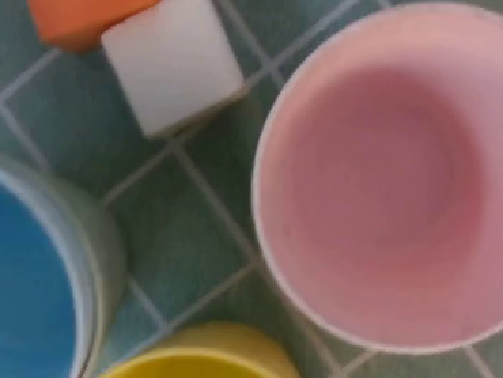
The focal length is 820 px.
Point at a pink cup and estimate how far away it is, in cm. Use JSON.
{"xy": [424, 173], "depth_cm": 25.7}
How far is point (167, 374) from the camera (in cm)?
27.8
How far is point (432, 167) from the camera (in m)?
0.257
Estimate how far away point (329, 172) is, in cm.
26.0
